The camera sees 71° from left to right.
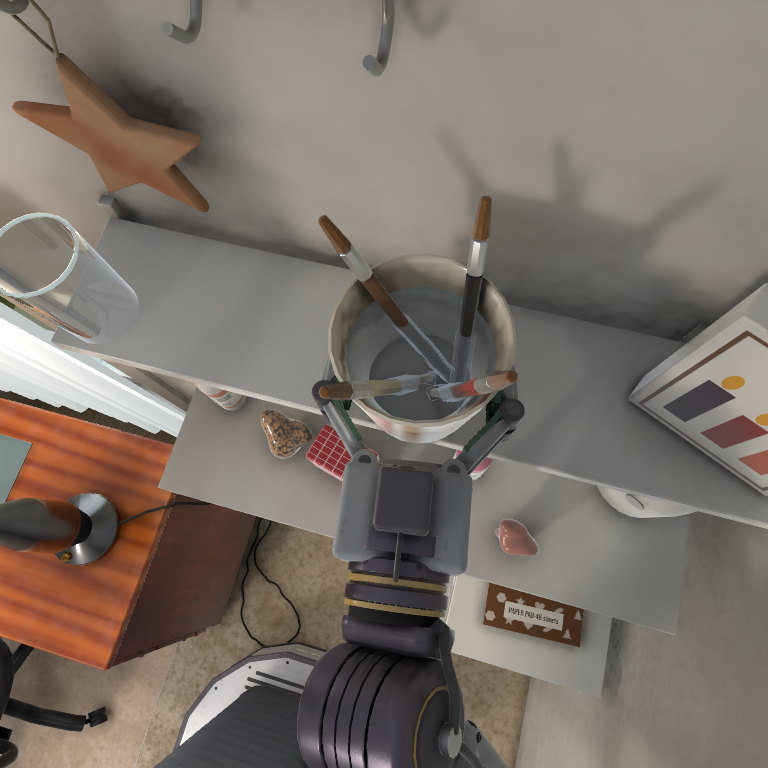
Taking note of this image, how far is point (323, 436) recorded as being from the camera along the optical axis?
68.6 cm

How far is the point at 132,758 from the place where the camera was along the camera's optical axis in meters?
1.754

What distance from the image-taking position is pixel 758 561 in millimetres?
755

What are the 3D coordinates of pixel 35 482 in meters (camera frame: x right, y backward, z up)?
(-0.828, -1.282, -0.234)

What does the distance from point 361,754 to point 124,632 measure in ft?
3.724

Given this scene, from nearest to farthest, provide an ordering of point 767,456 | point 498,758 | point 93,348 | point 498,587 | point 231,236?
point 498,758, point 767,456, point 93,348, point 231,236, point 498,587

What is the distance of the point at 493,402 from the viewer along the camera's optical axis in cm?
35.5

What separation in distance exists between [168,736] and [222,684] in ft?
1.359

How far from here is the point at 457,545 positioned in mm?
317

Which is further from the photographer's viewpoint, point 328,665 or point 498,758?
point 498,758

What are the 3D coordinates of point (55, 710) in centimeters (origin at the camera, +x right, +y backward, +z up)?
(-103.6, -170.1, -102.9)

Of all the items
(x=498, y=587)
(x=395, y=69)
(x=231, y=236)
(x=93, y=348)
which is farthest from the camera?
(x=498, y=587)

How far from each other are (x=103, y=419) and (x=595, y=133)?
7.202 ft

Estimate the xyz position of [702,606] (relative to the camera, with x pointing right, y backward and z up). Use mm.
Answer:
(512, -867, -358)

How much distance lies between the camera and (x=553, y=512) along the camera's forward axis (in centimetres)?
71.7

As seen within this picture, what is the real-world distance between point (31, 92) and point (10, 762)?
166.0 centimetres

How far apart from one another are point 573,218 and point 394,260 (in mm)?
134

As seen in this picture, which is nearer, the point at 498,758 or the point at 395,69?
the point at 395,69

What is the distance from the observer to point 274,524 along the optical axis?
1955 mm

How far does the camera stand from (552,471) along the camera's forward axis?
44.0 cm

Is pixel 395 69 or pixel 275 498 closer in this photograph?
pixel 395 69

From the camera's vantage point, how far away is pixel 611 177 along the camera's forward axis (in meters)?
0.326

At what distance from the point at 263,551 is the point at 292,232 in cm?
165.2
